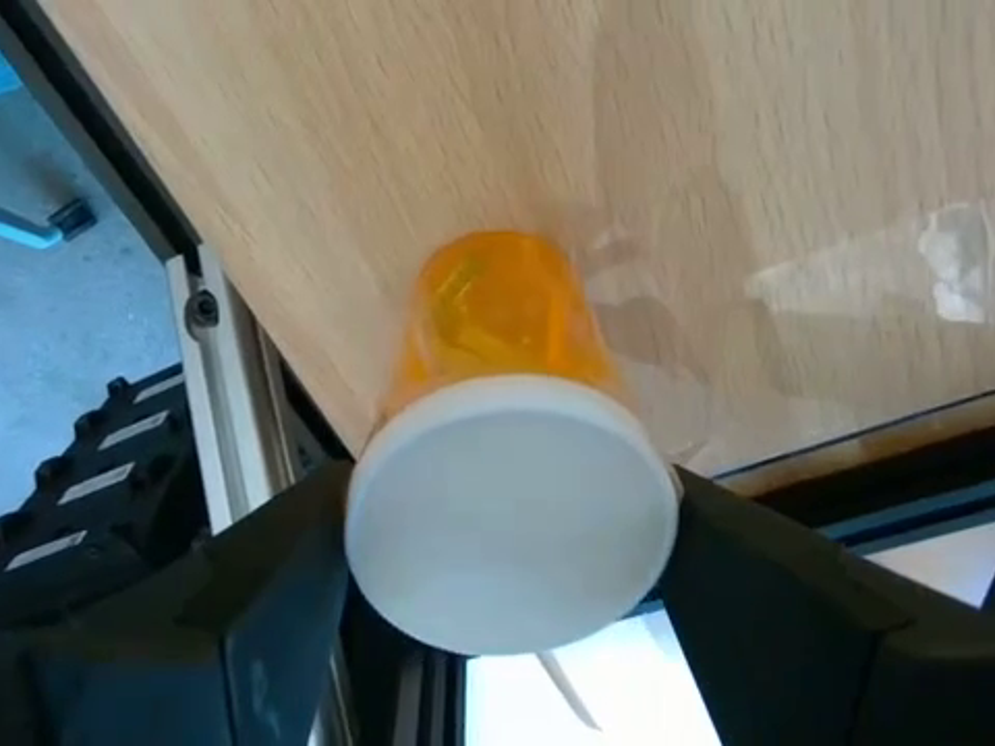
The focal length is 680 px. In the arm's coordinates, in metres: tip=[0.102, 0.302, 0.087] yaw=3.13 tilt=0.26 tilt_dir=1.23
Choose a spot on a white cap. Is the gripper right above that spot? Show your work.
White cap: at (515, 500)
Going straight down, the gripper lands at: (507, 483)
Error right in the image ≈ 0.001 m
Error up in the image ≈ 0.014 m, after correcting for the viewing angle (in raw pixels, the point is below the landing spot)
Image right, in the arm's axes = (cos(yaw), sin(yaw)) = (cos(3.13), sin(3.13)) = (-1.000, 0.012)
Image up, in the arm's axes = (-sin(yaw), cos(yaw)) = (-0.012, -1.000)
Move = error right * image right + error up * image up = 0.001 * (-1.000, 0.012) + 0.014 * (-0.012, -1.000) = (-0.001, -0.014) m
Target = tip + move = (0.102, 0.302) + (-0.001, -0.014) = (0.101, 0.288) m
Distance to move = sqrt((-0.001)^2 + (-0.014)^2) = 0.014 m
Lined up (within 0.02 m)? 0.014 < 0.02, so yes
